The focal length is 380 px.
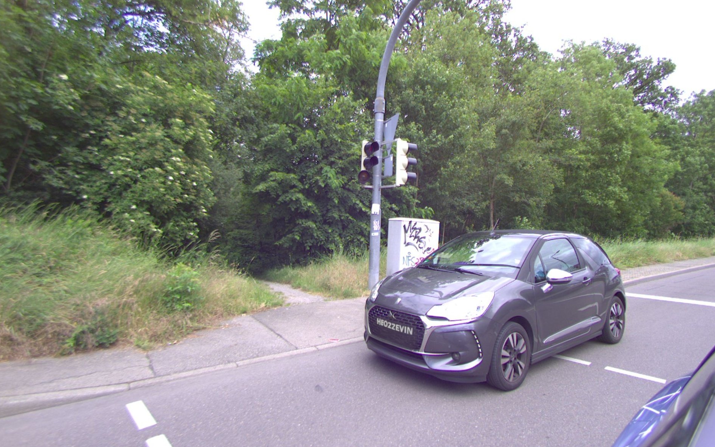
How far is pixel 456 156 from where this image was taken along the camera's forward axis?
13176mm

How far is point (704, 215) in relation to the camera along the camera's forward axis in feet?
105

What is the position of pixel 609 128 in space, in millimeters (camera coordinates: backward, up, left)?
(-22062, 5344, -14678)

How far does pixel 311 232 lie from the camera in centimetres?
1152

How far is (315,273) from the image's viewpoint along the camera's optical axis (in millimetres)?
9536

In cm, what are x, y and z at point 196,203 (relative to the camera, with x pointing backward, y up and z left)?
(-810, 42, 349)

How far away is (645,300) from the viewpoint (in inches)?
310

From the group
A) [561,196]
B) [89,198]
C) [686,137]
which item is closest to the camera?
[89,198]

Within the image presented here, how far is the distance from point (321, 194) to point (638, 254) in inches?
476

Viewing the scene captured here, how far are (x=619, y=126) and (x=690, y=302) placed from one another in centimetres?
1809

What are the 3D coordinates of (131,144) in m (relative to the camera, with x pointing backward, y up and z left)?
(-7.40, 1.52, 4.49)

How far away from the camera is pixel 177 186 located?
7.51 m

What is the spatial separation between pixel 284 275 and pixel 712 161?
41495 millimetres

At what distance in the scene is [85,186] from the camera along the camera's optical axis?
7246 millimetres

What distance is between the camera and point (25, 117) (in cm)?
632

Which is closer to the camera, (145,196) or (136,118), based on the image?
(145,196)

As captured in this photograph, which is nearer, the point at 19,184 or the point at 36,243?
the point at 36,243

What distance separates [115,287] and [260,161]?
746cm

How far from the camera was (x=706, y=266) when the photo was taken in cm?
1408

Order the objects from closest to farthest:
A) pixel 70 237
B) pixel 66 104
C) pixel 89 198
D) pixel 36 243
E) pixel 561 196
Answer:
pixel 36 243 → pixel 70 237 → pixel 66 104 → pixel 89 198 → pixel 561 196

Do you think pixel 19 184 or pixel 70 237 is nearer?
pixel 70 237

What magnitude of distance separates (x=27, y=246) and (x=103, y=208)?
11.5 feet

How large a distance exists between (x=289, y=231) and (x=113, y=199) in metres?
6.06
